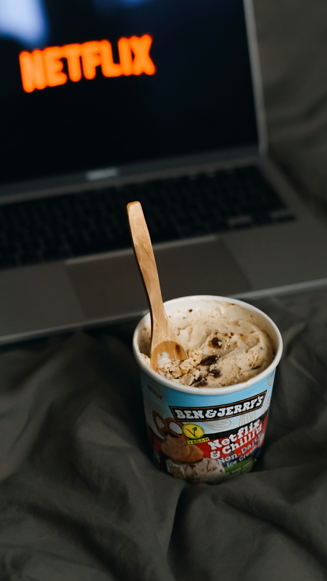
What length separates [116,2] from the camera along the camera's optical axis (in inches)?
34.0

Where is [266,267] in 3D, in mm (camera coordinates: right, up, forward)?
(136, 30, 771)

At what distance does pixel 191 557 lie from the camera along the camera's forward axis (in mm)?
485

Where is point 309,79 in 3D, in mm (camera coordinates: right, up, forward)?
(271, 391, 1084)

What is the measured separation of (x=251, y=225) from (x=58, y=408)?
0.40 metres

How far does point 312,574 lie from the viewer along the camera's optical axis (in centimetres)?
47

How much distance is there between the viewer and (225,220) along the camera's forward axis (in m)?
0.86

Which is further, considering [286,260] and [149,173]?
[149,173]

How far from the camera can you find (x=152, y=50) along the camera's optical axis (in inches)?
35.7

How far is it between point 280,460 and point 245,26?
0.67m

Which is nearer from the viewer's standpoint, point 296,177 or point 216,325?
point 216,325

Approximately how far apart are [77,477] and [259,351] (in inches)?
8.1

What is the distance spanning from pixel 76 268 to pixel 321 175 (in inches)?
16.9

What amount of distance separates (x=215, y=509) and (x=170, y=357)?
5.5 inches

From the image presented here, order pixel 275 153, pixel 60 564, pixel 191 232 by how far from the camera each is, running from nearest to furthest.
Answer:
1. pixel 60 564
2. pixel 191 232
3. pixel 275 153

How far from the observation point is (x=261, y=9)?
108 cm

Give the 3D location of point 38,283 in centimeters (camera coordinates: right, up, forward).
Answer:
(-16, 1, 76)

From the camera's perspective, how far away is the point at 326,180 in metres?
0.92

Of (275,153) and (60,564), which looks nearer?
(60,564)

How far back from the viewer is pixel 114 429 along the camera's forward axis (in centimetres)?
59

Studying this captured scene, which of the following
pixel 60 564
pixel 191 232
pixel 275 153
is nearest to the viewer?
pixel 60 564

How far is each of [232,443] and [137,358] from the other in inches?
4.6

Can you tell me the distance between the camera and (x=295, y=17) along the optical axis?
1.08 meters
